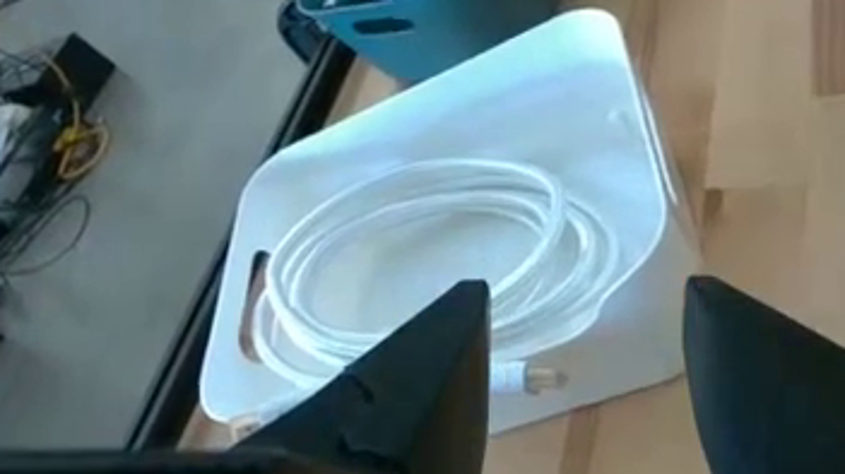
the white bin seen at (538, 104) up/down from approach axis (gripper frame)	4 centimeters down
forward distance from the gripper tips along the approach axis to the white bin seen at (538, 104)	24 centimeters
